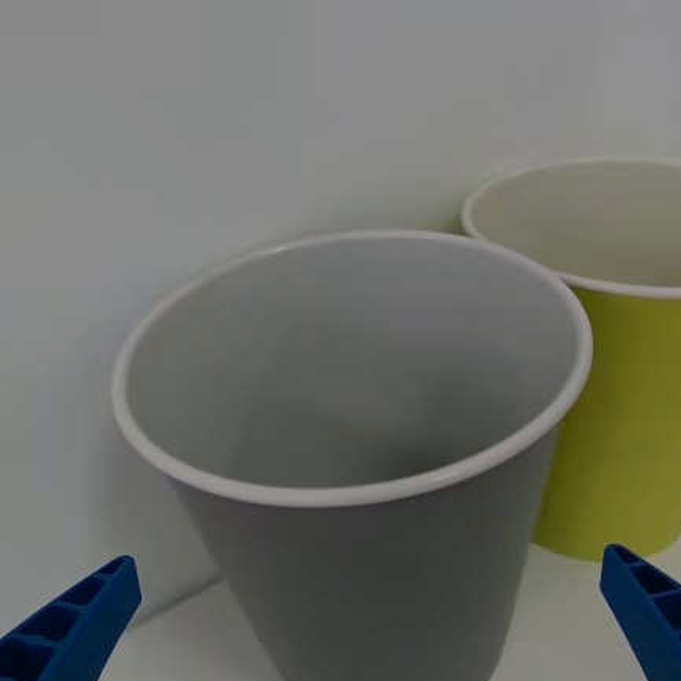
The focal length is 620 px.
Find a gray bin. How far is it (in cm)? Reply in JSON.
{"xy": [373, 461], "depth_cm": 43.2}
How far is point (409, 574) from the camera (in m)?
0.245
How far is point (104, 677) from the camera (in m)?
0.399
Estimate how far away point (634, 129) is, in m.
0.484
